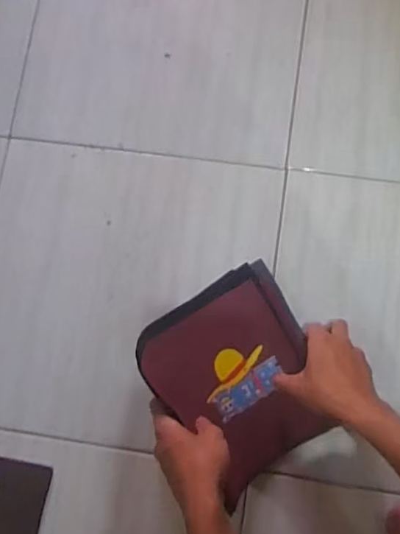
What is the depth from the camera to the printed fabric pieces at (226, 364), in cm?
67.1
